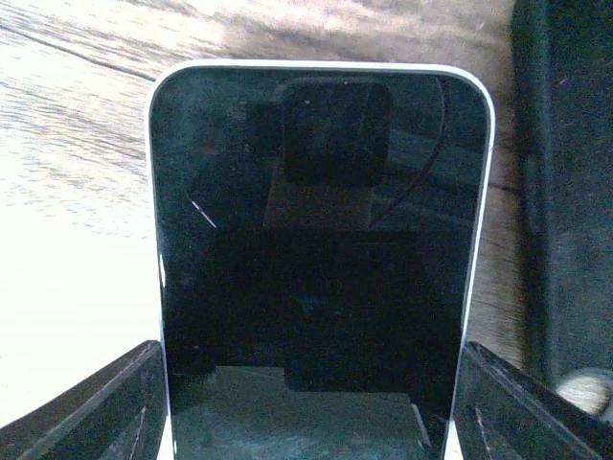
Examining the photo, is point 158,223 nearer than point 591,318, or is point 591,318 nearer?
point 158,223

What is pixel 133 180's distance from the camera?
0.342 ft

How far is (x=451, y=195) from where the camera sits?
8.4 centimetres

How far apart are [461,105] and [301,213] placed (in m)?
0.041

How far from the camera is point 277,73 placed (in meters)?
0.077

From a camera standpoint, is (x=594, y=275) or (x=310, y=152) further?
(x=594, y=275)

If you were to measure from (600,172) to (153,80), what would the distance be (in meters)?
0.118

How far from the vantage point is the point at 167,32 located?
0.095 meters

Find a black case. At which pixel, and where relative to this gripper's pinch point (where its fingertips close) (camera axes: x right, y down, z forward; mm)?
(565, 172), offset (65, -49, -1)

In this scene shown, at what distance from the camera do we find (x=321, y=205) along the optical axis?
0.275 ft

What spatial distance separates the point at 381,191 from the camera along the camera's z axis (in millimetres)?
83

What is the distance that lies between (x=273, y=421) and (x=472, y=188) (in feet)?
0.237

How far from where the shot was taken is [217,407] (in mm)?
90

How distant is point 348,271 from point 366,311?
1.1cm

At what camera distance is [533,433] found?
0.203 ft

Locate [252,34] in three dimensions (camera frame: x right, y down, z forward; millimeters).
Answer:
(-13, -49, 94)

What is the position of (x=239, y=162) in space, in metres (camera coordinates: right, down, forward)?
(-0.014, -0.015, 0.081)

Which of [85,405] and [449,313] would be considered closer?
[85,405]
